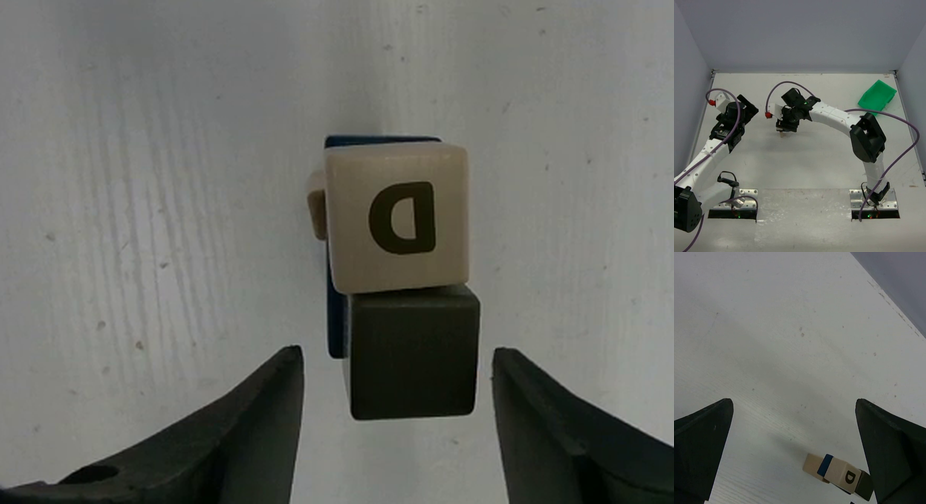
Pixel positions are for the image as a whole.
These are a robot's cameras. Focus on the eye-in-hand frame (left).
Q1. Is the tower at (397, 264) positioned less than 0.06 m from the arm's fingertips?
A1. yes

